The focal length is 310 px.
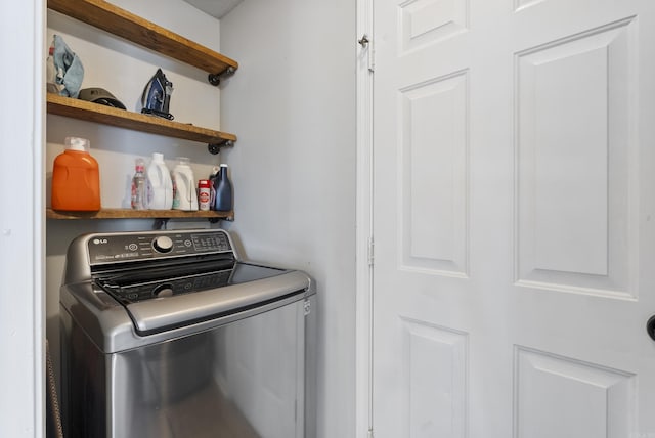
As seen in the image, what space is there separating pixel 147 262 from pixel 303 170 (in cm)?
78

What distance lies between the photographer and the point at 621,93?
0.75 meters

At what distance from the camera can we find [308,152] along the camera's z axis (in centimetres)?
142

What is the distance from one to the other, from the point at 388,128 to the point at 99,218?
1.26 m

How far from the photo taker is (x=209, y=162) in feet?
6.18

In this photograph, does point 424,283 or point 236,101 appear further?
point 236,101

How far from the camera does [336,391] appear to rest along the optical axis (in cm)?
131

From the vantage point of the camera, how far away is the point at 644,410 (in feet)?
2.36

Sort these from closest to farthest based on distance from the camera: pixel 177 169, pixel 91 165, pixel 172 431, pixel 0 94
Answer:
pixel 0 94, pixel 172 431, pixel 91 165, pixel 177 169

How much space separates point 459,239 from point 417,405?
23.8 inches

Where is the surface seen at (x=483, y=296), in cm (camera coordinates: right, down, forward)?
(48, 24, 94)

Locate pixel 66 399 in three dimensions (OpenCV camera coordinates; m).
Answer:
(-0.93, 0.64, 1.10)

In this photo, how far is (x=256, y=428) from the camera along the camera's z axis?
1.05m

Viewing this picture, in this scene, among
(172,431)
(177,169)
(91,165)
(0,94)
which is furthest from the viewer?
(177,169)

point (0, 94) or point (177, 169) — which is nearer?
point (0, 94)

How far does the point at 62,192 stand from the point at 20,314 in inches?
42.4

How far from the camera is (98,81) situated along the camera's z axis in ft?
4.75

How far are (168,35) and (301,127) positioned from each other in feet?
2.50

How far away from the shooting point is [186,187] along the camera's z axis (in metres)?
1.61

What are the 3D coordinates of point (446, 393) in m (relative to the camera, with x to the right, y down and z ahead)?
(0.39, 0.58, 1.02)

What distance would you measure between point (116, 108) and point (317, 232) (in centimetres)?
101

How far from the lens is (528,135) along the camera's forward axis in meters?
0.87

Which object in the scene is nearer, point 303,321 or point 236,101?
point 303,321
